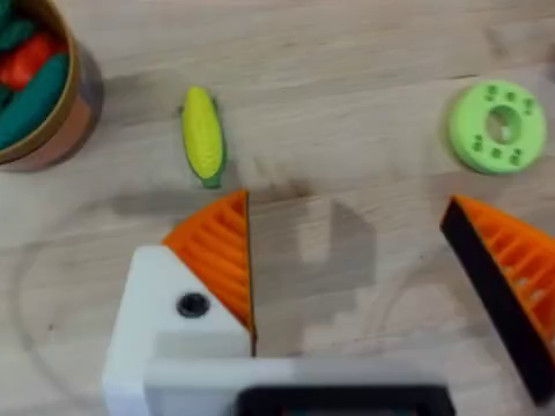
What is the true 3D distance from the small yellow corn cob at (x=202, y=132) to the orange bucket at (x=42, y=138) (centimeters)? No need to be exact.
It comes to 13 centimeters.
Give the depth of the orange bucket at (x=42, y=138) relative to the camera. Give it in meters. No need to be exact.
Looks like 0.30 meters.
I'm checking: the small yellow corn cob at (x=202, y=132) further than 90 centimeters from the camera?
nope
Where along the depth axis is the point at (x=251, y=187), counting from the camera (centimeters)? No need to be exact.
Roughly 40 centimeters.
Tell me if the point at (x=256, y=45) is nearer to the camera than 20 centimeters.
nope
